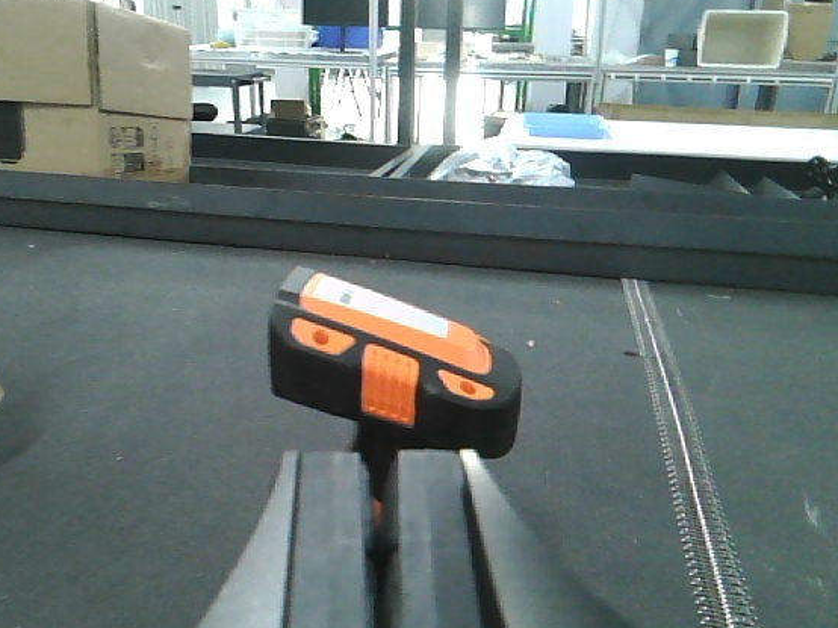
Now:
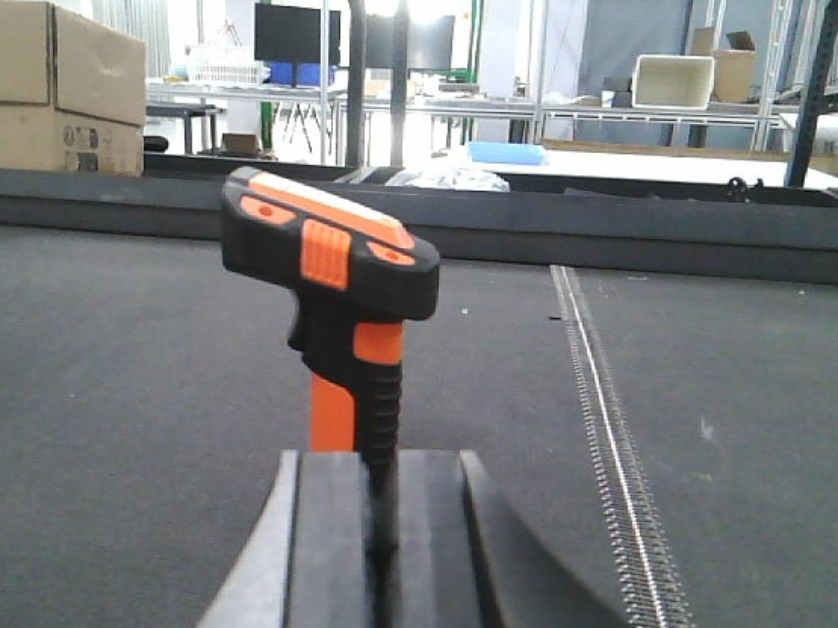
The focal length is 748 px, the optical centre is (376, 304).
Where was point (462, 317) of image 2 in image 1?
[528, 351]
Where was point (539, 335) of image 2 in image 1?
[614, 376]
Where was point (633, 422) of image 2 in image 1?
[727, 503]
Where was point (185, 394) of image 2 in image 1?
[234, 457]
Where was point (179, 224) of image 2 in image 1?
[227, 232]
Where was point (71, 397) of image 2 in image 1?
[116, 460]
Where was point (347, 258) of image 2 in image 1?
[414, 391]
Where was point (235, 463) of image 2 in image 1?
hidden
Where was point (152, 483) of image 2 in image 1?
[199, 583]
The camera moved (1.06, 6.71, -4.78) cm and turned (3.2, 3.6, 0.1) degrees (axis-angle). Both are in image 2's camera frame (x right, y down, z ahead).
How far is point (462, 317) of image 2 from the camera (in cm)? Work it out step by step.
In image 1: (528, 351)
Lens distortion: small
With the camera's turn undone = (528, 351) rotated by (-3.2, -3.6, -0.1) degrees = (480, 392)
Disparity in y = 392 - 317 = 75 px
Pixels from centre = 392 - 304 = 88 px
Depth = (focal length * move down - pixels from centre * move ahead) / disparity = (748 * 6.71 - 88 * (-4.78)) / 75 = (5019.08 - (-420.64)) / 75 = 5439.72 / 75 = 72.5 cm
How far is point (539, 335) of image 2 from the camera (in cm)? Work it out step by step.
In image 1: (614, 376)
Lens distortion: small
With the camera's turn undone = (614, 376) rotated by (-3.2, -3.6, -0.1) degrees = (565, 416)
Disparity in y = 416 - 335 = 81 px
Pixels from centre = 416 - 304 = 112 px
Depth = (focal length * move down - pixels from centre * move ahead) / disparity = (748 * 6.71 - 112 * (-4.78)) / 81 = (5019.08 - (-535.36)) / 81 = 5554.44 / 81 = 68.6 cm
